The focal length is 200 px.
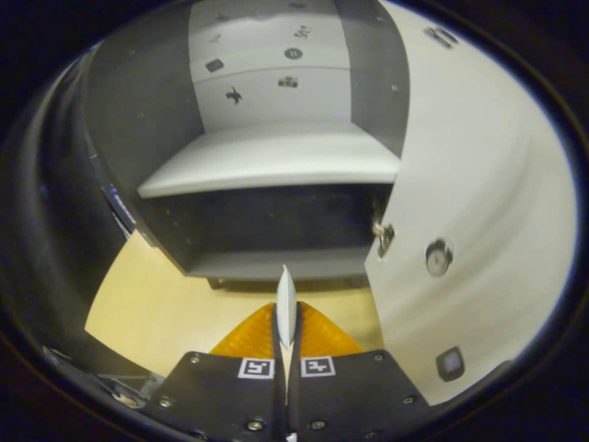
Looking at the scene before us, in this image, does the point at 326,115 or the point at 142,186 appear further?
the point at 326,115

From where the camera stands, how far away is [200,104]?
0.368 meters

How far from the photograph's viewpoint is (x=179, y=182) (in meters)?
0.225

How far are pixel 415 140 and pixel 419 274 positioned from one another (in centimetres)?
14.6

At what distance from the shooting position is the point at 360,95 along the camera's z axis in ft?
1.021

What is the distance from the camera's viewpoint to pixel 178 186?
0.225 m

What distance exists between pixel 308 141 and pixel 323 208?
0.199m

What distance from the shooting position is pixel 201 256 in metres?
0.354

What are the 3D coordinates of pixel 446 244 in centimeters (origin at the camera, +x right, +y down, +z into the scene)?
(12.0, 1.9, 12.5)

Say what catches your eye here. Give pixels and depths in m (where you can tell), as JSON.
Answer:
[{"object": "pale back panel", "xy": [271, 92], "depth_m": 0.365}, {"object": "metal hinge", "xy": [383, 236], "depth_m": 0.243}, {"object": "round knob fitting", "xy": [438, 256], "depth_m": 0.133}, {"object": "white shelf", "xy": [271, 159], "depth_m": 0.252}, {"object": "pale yellow counter", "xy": [154, 307]}, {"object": "white cabinet door", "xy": [473, 215]}]

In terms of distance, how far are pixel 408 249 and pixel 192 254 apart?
0.357m

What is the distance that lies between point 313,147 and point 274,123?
21.4cm

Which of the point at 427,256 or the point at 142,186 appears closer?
the point at 427,256

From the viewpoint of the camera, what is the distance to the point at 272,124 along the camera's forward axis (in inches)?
16.36

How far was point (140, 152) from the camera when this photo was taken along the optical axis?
0.216 m

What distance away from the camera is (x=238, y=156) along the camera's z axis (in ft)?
0.886

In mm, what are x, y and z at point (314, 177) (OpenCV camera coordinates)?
(23, -57, 223)

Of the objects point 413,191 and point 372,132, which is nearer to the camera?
point 413,191
